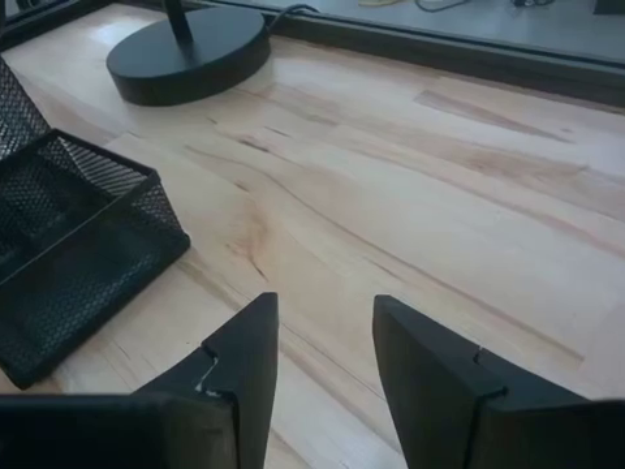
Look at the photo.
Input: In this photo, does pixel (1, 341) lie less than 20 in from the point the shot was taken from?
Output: yes
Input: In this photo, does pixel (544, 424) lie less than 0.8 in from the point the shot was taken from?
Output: no
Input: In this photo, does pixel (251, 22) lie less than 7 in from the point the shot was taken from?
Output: no
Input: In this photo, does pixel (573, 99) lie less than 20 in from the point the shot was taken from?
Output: yes
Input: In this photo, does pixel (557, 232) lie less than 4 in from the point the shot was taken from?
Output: no
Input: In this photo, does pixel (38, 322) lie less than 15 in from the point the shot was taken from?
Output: yes
